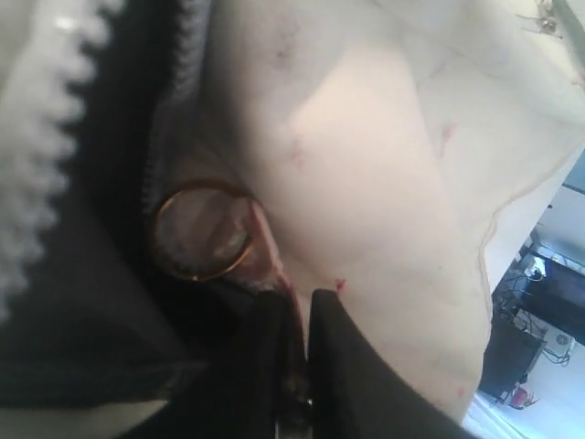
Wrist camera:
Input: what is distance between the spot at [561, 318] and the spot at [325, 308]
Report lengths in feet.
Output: 12.4 feet.
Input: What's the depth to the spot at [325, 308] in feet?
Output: 0.3 feet.
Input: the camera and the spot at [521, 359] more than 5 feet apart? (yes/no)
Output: Yes.
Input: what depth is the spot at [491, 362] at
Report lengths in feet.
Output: 10.4 feet.
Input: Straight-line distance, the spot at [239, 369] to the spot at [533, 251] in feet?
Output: 11.8 feet.
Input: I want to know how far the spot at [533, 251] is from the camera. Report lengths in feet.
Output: 10.5 feet.
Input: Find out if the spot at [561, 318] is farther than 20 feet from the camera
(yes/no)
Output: No.
